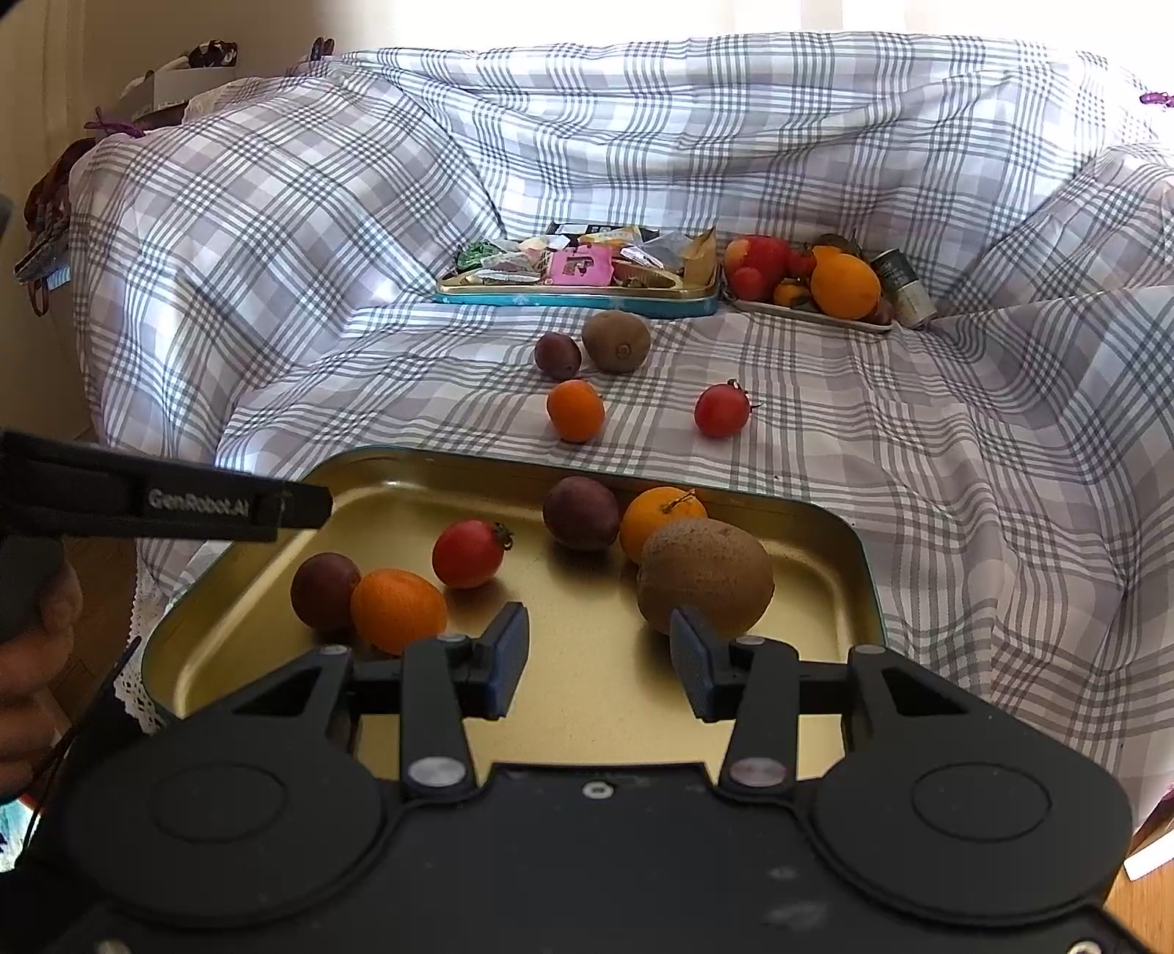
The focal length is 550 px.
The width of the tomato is 4.1 centimeters.
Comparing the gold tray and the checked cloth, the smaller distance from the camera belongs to the gold tray.
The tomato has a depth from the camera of 34.3 centimeters.
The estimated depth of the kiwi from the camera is 40.9 centimeters.
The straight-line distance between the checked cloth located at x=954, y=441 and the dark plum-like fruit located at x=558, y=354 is 30.0 centimeters.
